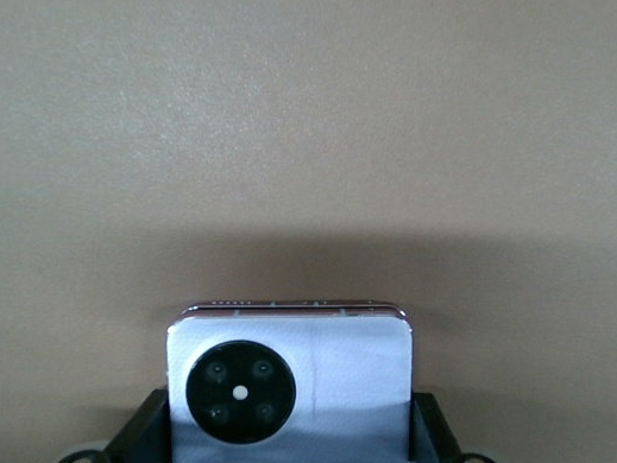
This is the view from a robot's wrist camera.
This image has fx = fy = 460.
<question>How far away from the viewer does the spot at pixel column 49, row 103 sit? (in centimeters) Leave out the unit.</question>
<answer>14.5</answer>
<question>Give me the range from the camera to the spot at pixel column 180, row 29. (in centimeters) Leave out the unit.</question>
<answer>14.4</answer>
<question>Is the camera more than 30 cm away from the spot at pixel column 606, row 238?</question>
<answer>no</answer>
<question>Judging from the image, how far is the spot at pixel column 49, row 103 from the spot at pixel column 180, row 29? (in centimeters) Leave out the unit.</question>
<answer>4.7</answer>
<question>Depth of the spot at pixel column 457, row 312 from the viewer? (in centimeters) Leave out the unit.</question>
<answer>15.4</answer>
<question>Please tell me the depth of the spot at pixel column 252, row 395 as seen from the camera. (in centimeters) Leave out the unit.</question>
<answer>13.5</answer>
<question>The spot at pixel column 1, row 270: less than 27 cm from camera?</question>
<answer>yes</answer>
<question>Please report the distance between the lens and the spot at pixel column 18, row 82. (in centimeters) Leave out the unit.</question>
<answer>14.4</answer>
